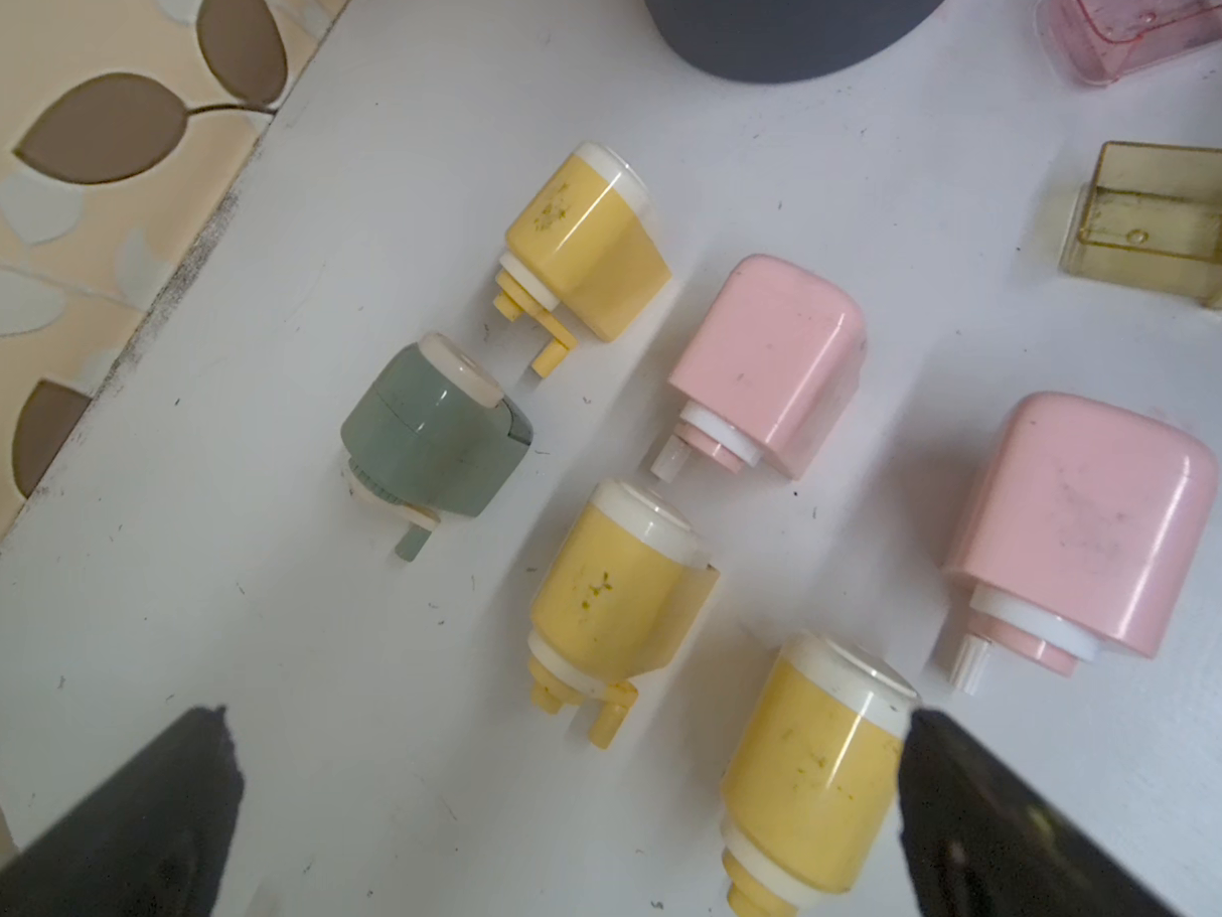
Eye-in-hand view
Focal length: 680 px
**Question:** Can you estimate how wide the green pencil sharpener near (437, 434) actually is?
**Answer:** 8.0 cm

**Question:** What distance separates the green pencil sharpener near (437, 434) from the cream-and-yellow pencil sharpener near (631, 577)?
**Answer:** 11.2 cm

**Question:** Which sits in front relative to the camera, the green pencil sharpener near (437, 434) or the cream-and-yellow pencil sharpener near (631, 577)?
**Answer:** the cream-and-yellow pencil sharpener

